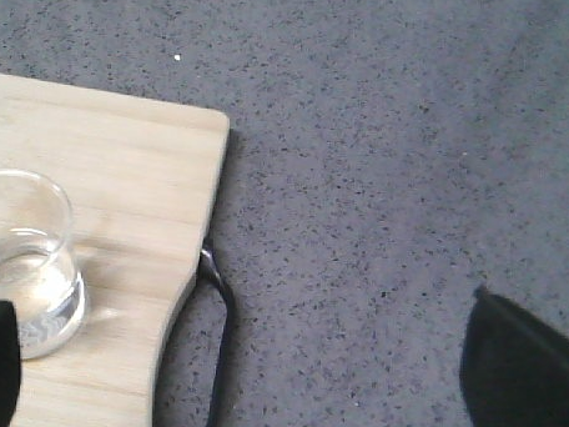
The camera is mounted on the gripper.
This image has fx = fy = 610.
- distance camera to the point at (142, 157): 11.7 inches
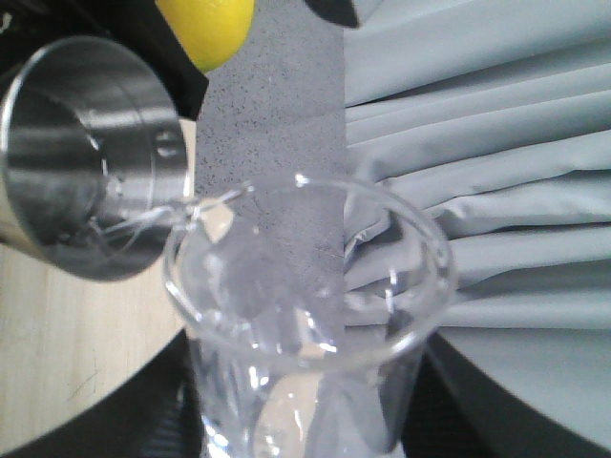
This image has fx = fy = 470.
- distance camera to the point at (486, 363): 20.7 inches
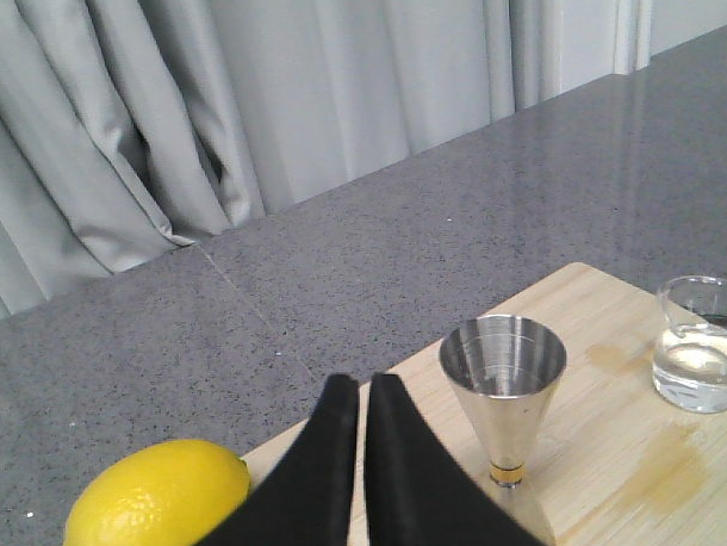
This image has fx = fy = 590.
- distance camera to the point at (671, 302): 13.0 inches
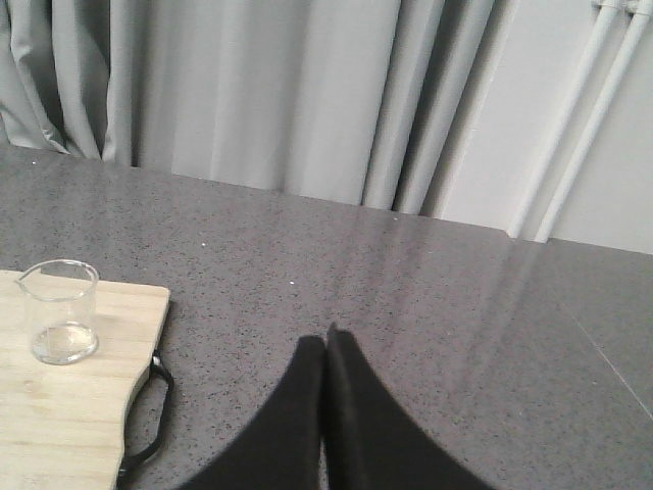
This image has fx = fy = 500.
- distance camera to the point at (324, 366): 3.8 inches
